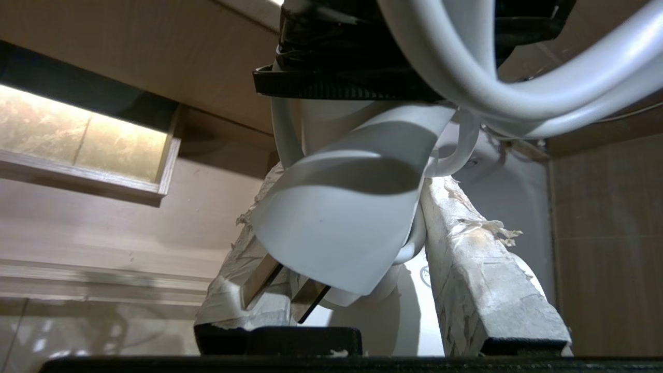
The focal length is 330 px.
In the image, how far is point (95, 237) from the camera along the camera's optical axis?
689 millimetres

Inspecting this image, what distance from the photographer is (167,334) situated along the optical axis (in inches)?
37.42

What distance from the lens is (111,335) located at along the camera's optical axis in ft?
2.881

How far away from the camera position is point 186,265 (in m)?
0.783

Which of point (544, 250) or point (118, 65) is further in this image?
point (544, 250)

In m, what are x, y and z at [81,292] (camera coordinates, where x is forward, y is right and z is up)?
(0.523, -0.396, -0.166)

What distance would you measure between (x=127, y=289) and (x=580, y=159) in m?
1.398

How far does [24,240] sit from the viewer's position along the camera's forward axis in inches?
24.58

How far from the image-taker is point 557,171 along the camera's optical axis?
3.992ft

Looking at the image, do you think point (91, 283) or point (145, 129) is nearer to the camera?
point (91, 283)

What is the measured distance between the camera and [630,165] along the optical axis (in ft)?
3.424

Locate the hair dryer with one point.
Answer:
[336,227]

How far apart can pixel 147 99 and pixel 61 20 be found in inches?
14.79

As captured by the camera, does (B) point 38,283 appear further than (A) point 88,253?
No

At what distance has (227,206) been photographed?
85.9 centimetres

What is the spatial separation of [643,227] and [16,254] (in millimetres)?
1566

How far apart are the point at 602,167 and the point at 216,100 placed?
4.032ft

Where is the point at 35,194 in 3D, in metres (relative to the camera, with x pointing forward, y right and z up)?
(0.642, -0.576, -0.014)
